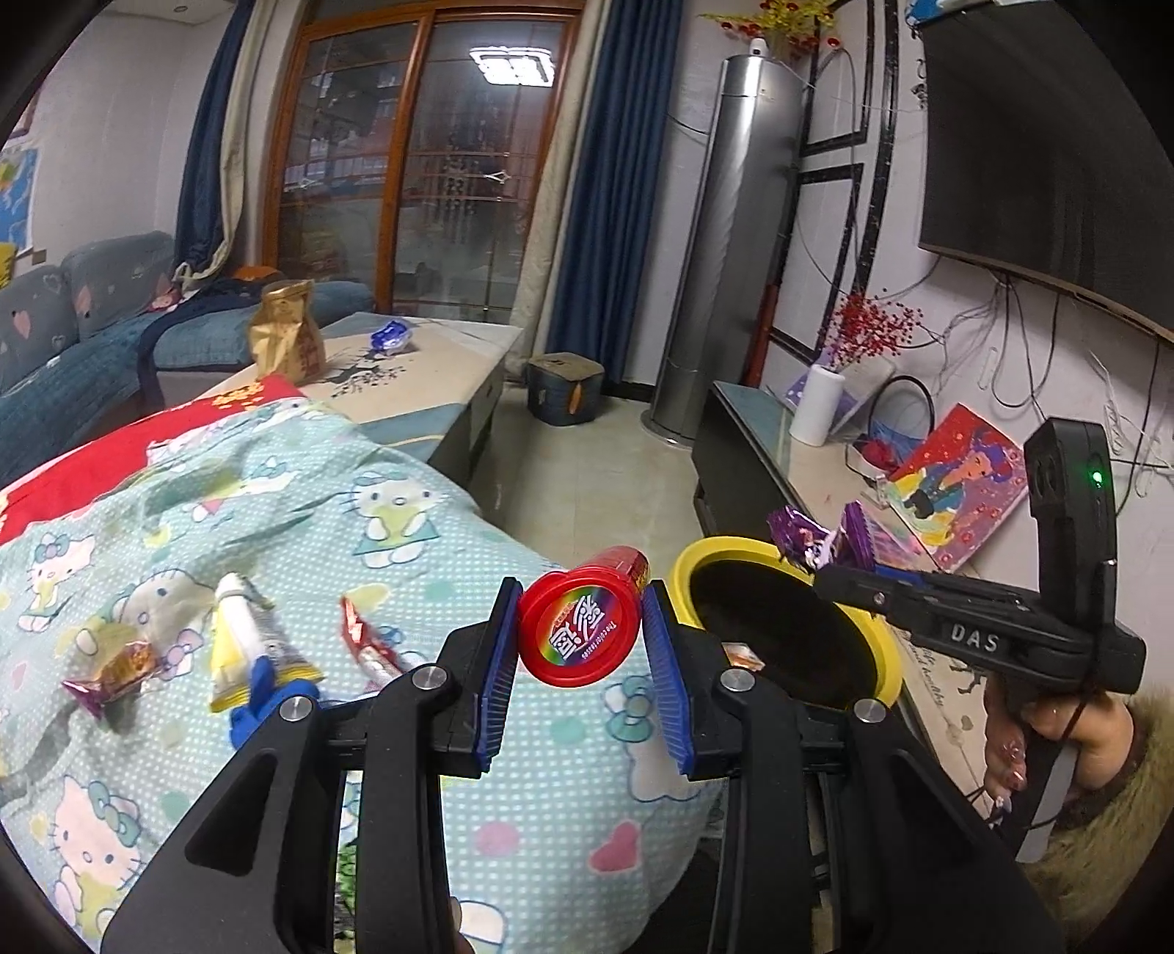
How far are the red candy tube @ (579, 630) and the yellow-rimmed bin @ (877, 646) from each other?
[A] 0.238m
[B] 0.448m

[B]

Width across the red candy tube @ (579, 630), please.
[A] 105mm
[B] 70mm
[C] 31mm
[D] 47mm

[C]

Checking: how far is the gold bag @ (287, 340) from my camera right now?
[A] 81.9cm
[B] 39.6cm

[A]

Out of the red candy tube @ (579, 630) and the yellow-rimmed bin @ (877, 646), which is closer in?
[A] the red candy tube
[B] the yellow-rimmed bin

[A]

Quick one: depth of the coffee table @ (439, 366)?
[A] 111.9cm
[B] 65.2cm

[A]

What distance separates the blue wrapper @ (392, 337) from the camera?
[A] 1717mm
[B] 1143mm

[B]

